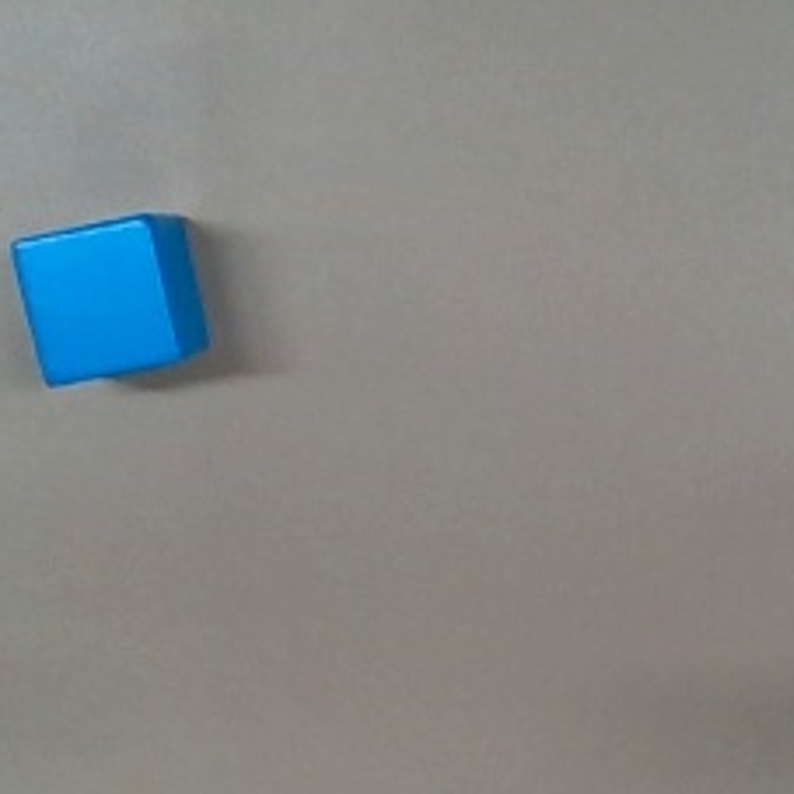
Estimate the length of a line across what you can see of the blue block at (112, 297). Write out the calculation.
Physical size: about 5.1 cm
Edge pixels: (97, 221), (128, 376)
Apparent size = sqrt((128 - 97)^2 + (376 - 221)^2) = 158 px
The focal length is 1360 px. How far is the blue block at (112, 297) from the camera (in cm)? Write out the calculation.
Distance from the camera = focal length * physical size / apparent size = 1360 * 5.1 / 158 = 43.9 cm
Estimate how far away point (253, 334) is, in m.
0.50
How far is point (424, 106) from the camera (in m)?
0.48
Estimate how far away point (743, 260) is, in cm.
48.3
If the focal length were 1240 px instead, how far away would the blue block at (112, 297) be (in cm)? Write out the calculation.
Distance from the camera = focal length * physical size / apparent size = 1240 * 5.1 / 158 = 40.0 cm
